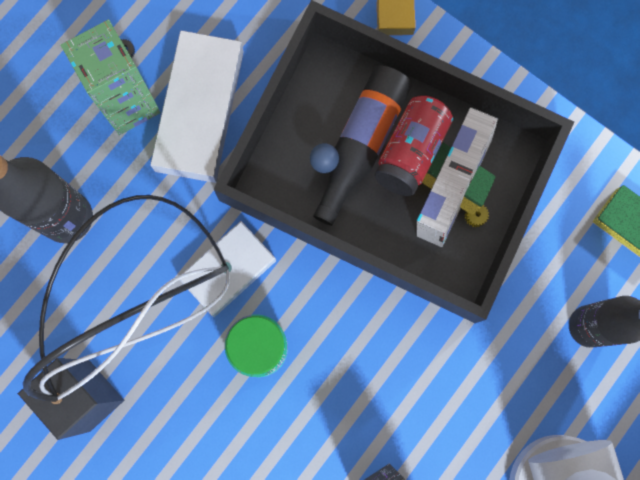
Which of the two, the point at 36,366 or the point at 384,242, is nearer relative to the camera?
the point at 36,366

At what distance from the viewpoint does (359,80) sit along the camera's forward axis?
123.3 centimetres

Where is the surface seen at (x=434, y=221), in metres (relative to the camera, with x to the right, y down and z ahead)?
(0.150, -0.024, 1.110)

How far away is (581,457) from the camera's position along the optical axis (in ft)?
3.31

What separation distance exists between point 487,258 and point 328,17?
15.89 inches

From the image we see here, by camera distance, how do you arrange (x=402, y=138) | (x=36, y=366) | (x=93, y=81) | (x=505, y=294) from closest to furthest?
1. (x=36, y=366)
2. (x=93, y=81)
3. (x=402, y=138)
4. (x=505, y=294)

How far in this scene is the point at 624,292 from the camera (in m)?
1.19

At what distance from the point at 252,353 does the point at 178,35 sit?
49.2 centimetres

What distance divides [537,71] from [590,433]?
3.737 ft

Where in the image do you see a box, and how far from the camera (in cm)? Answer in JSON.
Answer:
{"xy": [197, 107], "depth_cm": 118.3}

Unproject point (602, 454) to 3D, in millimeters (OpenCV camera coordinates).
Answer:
(340, 258, 1017)

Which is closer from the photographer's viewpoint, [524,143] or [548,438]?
[548,438]

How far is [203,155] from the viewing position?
3.846ft

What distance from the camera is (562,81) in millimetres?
2061

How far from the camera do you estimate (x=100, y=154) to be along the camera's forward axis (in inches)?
47.65

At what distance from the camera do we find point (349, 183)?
3.814 feet

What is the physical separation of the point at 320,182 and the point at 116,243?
30.1 centimetres

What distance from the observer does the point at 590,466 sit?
3.307 ft
